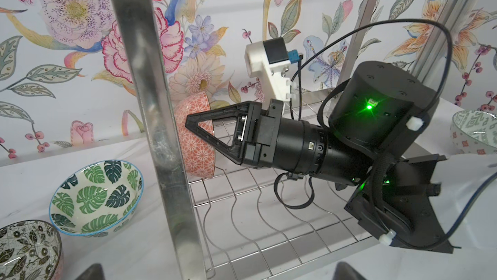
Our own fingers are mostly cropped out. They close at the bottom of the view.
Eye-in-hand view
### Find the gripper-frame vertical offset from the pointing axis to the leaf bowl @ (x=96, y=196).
down by 14.5 centimetres

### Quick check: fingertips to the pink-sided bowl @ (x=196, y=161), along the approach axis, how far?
18.9 centimetres

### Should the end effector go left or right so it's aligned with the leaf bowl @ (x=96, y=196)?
left

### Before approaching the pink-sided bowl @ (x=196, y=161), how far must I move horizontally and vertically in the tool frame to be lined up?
left by 3.0 centimetres; down by 6.0 centimetres

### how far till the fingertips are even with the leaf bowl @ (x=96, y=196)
23.0 centimetres

